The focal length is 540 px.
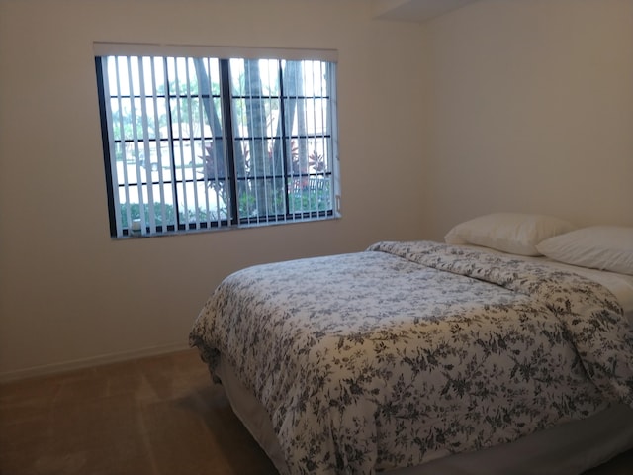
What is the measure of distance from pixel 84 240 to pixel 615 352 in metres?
2.89

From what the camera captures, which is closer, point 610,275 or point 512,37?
point 610,275

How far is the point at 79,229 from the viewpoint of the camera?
3328 mm

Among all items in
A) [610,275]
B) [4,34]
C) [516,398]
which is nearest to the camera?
[516,398]

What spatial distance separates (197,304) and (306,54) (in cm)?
185

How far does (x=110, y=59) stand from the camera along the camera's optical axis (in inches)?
129

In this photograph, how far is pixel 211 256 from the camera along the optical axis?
12.1 ft

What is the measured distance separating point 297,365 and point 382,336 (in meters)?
0.29

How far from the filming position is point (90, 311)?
341 cm

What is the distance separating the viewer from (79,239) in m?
3.34

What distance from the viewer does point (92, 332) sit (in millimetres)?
3430

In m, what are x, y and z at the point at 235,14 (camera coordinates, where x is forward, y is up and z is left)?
(3.51, 1.44, 0.52)

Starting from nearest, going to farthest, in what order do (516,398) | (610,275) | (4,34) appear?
(516,398)
(610,275)
(4,34)

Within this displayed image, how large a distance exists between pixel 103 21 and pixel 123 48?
18 cm

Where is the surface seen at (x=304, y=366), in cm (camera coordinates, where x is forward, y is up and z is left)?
(173, -41, 4)

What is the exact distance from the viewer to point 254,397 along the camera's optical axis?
229 cm

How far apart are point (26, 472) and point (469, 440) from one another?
183cm

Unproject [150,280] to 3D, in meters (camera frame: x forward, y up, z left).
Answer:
(3.55, -0.28, 1.08)

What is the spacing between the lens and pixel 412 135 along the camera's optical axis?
4180 mm

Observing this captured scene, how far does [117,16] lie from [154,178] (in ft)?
3.22

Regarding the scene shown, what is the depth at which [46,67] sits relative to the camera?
10.2ft

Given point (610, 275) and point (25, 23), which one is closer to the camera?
point (610, 275)

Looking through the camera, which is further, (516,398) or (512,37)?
(512,37)
